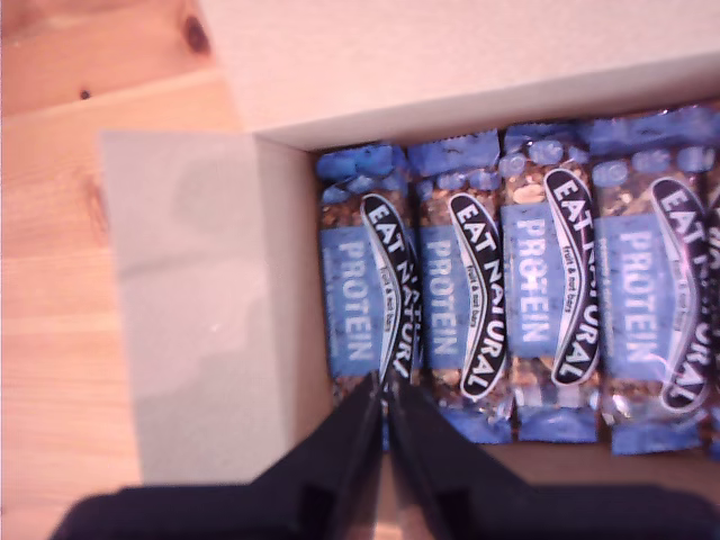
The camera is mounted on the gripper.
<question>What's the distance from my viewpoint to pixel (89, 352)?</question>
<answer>Its depth is about 0.347 m.</answer>
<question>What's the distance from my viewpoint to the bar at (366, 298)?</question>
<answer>Its depth is about 0.224 m.</answer>
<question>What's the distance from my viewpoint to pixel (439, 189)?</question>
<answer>Its depth is about 0.233 m.</answer>
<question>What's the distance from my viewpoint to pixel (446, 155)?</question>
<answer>Its depth is about 0.234 m.</answer>
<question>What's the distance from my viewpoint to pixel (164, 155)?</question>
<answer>Its depth is about 0.173 m.</answer>
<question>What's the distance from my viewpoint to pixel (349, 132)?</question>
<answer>Its depth is about 0.195 m.</answer>
